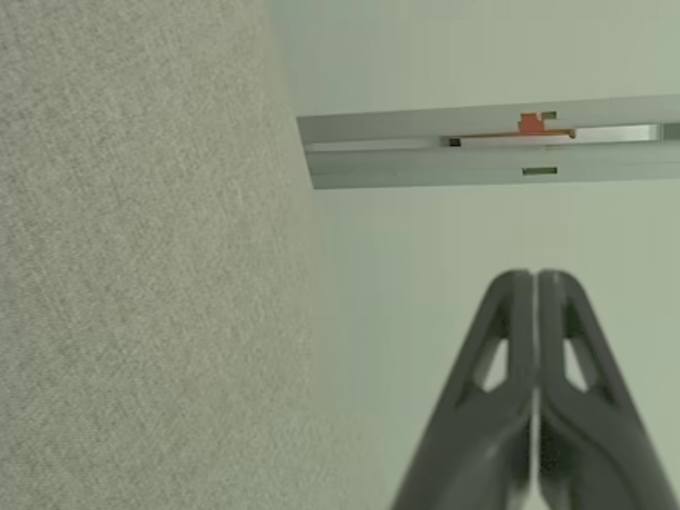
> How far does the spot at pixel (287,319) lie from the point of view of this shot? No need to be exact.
roughly 39 centimeters
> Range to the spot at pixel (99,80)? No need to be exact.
roughly 25 centimeters
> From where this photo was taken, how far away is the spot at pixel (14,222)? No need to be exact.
roughly 22 centimeters
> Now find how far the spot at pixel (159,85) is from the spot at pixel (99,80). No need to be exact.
roughly 4 centimeters
